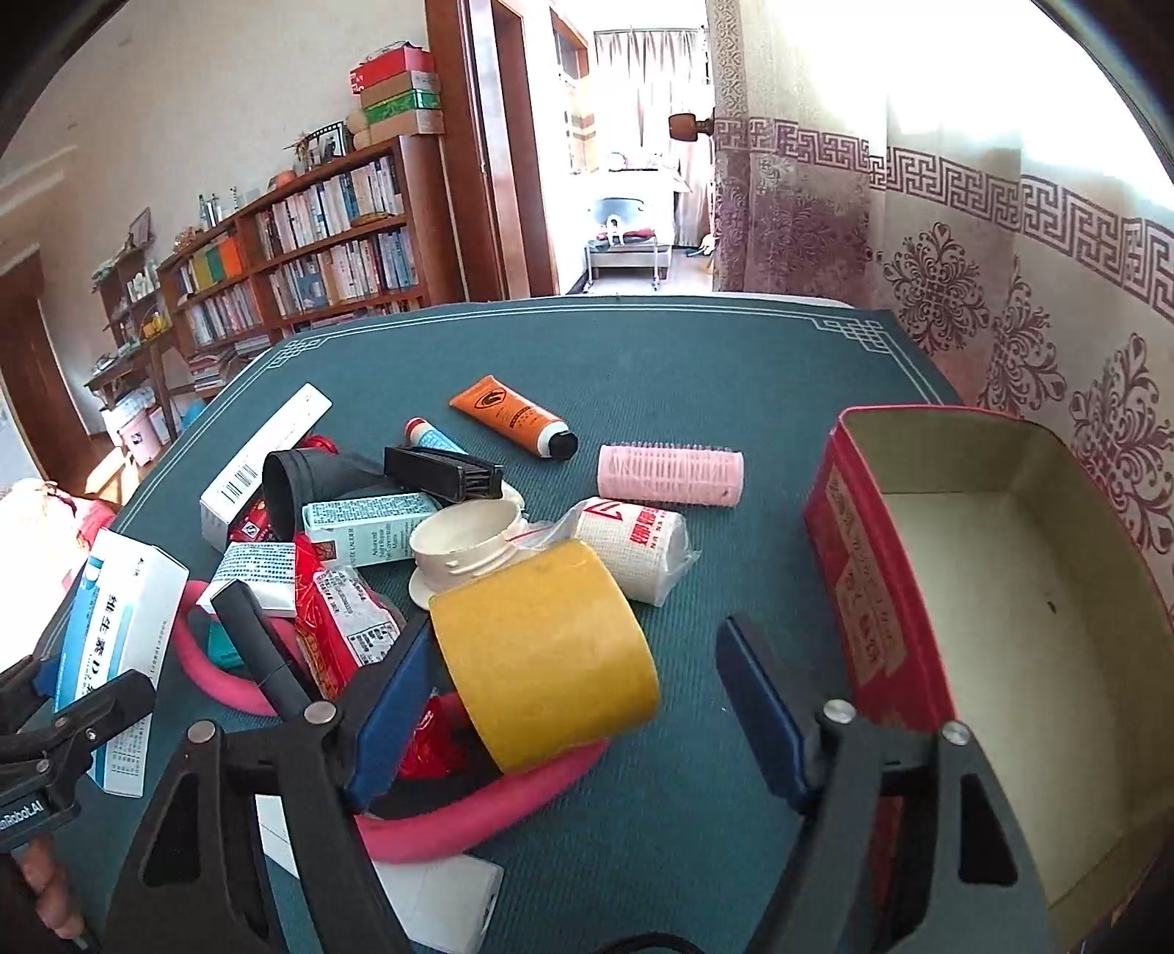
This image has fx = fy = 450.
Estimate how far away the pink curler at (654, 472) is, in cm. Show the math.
True span ≈ 7.0 cm
Edge pixels: (597, 469), (742, 478)
Apparent span = √((742 − 597)² + (478 − 469)²) = 145 px
Distance = focal length × true span ÷ apparent span = 450 × 7.0 ÷ 145 = 21.7 cm
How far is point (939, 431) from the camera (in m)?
0.177
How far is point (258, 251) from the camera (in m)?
1.226
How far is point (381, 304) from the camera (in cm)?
131.9
